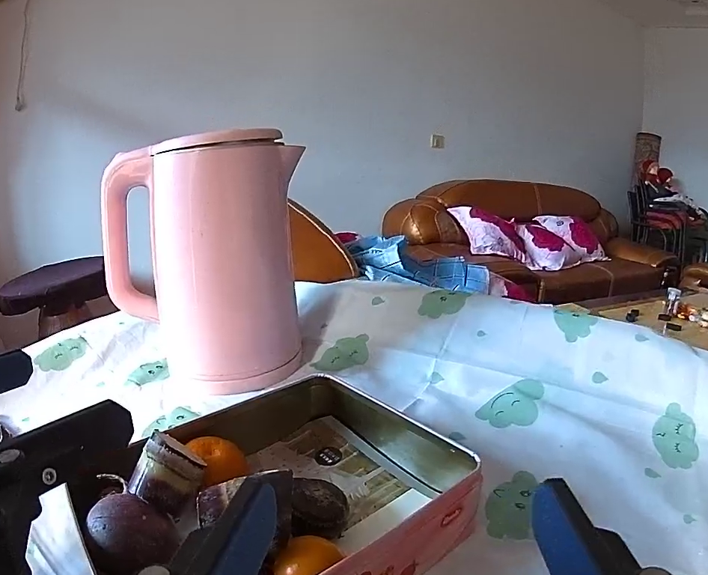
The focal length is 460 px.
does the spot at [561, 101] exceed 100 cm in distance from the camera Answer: Yep.
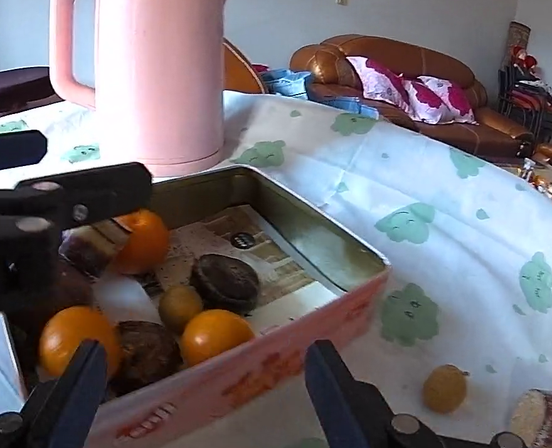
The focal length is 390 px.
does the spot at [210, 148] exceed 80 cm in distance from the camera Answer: Nope.
